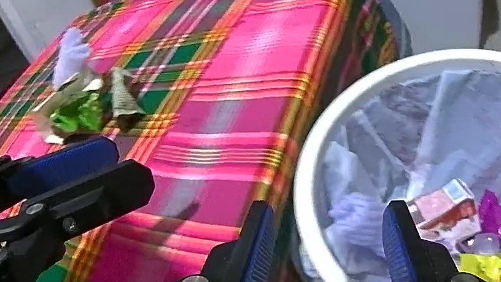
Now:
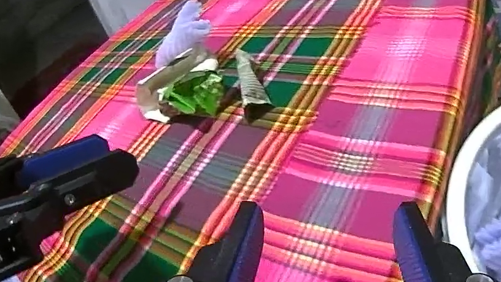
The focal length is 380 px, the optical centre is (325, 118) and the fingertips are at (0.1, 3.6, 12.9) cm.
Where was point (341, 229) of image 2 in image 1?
[189, 218]
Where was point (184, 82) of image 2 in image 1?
[69, 104]
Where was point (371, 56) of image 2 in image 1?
[231, 55]
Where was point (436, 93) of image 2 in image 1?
[285, 79]
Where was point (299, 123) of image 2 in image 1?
[163, 126]
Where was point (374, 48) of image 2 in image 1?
[235, 47]
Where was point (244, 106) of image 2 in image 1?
[117, 118]
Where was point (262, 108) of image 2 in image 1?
[135, 118]
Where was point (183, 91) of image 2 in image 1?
[68, 112]
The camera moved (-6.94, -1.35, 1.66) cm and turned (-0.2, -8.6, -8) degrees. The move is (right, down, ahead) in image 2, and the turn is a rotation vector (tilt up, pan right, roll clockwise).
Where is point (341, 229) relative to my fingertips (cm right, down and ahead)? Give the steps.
Same point in image 1: (189, 218)
Lens distortion: too large to triangulate
Estimated depth ≈ 21.8 cm
Right of the camera = (x − centre x) × depth / focal length = (341 − 325) × 21.8 / 380 = 0.9 cm
Down from the camera = (y − centre y) × depth / focal length = (229 − 118) × 21.8 / 380 = 6.4 cm
Offset = (right, down, depth) − fingertips = (0.9, 6.4, 21.8) − (0.1, 3.6, 12.9) = (0.8, 2.8, 8.9) cm
Between the fingers? no
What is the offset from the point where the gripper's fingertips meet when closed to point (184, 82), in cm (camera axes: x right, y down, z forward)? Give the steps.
Same point in image 1: (69, 104)
Lens distortion: too large to triangulate
Estimated depth ≈ 32.7 cm
Right of the camera ≈ -12.8 cm
Down from the camera ≈ -3.4 cm
Offset = (right, down, depth) − fingertips = (-12.8, -3.4, 32.7) − (0.1, 3.6, 12.9) = (-12.9, -7.0, 19.8) cm
Between the fingers? no
